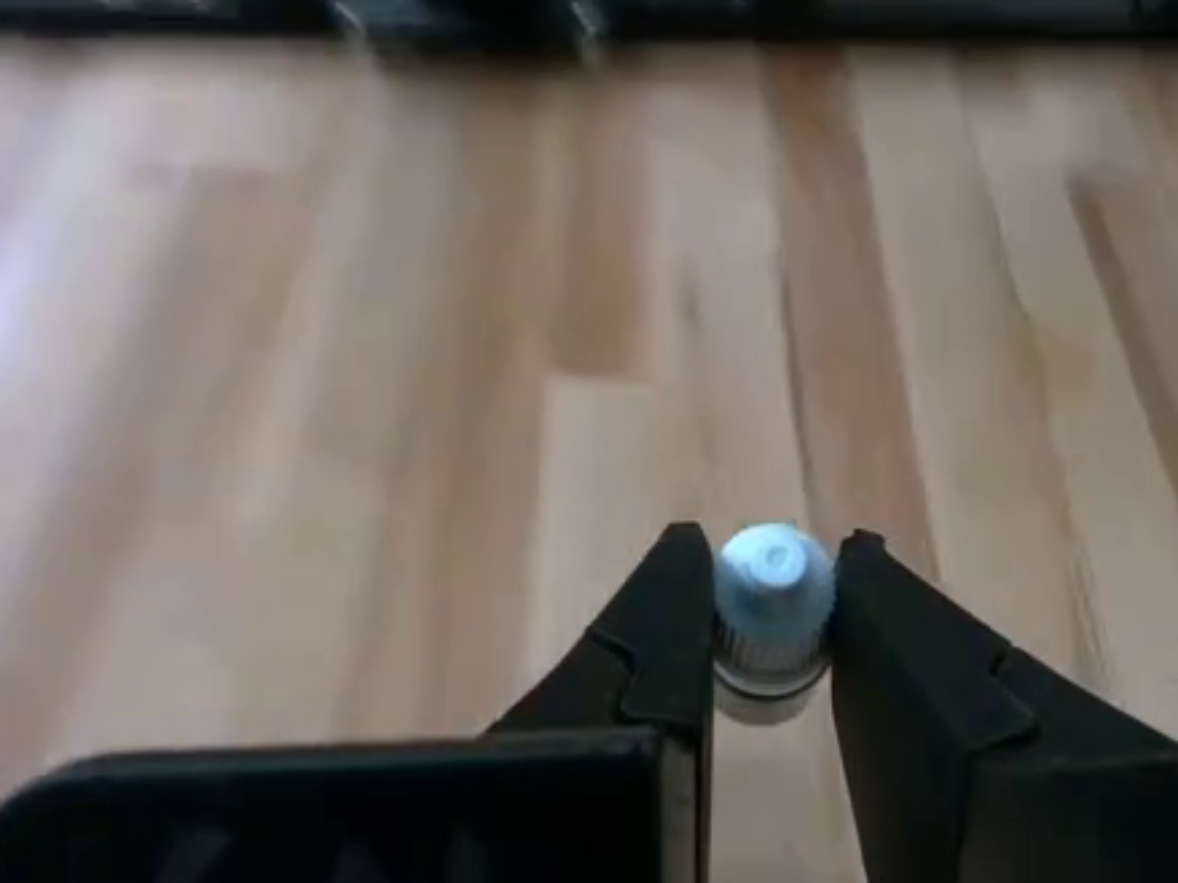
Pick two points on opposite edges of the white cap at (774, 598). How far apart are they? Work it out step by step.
Actual size ≈ 2.2 cm
Edges: (774, 524), (774, 720)
Size in the image = 720 - 524 = 196 px
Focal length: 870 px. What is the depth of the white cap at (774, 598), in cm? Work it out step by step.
Distance from the camera = focal length · actual size / size in the image = 870 · 2.2 / 196 = 9.8 cm
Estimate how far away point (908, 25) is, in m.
0.43
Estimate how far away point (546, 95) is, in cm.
39.9
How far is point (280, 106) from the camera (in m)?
0.39
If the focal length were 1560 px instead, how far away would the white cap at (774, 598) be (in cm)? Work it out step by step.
Distance from the camera = focal length · actual size / size in the image = 1560 · 2.2 / 196 = 17.5 cm
